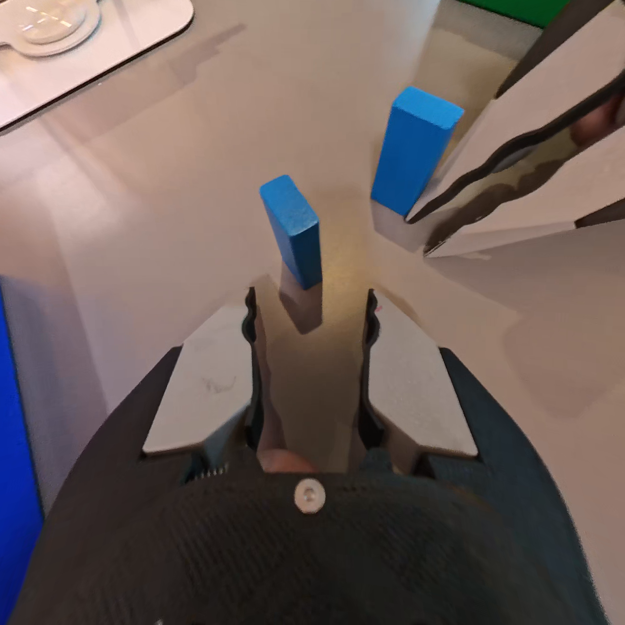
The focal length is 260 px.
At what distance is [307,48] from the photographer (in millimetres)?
224

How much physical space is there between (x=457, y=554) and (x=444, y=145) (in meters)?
0.149

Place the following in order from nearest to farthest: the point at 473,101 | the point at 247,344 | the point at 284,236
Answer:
the point at 247,344 → the point at 284,236 → the point at 473,101

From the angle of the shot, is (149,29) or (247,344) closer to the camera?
(247,344)

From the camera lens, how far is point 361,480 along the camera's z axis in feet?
0.171

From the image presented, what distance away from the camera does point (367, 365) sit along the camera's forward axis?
84 millimetres

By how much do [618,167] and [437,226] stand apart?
0.078m

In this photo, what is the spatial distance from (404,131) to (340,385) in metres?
0.133

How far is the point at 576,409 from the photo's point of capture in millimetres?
134

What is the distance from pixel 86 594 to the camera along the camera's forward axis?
0.128 feet

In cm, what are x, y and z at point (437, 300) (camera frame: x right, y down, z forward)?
(7.5, -0.7, 15.6)

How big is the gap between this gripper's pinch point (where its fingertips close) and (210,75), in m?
0.217

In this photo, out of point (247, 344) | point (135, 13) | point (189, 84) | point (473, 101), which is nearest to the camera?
point (247, 344)

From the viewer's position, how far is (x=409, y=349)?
9.0cm

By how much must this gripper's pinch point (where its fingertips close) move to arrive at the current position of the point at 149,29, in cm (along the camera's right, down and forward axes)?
(-14.8, -24.4, 8.7)

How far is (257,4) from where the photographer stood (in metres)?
0.245

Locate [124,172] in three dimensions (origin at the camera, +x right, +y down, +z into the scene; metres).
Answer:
(-0.143, -0.106, 0.199)

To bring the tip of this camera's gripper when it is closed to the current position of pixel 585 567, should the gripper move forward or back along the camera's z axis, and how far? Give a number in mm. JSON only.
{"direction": "back", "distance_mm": 108}

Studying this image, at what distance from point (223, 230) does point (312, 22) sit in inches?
8.57

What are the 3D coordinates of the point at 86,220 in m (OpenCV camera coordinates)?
(-0.163, -0.066, 0.189)

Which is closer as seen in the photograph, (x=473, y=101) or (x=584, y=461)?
(x=584, y=461)

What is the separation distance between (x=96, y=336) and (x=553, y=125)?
0.260 m

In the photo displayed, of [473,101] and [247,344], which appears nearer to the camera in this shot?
[247,344]

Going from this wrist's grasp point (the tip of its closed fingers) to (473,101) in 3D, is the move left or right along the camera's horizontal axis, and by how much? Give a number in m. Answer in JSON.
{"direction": "right", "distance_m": 0.121}

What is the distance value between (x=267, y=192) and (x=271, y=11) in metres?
0.260

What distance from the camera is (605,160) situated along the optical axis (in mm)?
102

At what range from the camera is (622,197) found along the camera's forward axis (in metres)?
0.100
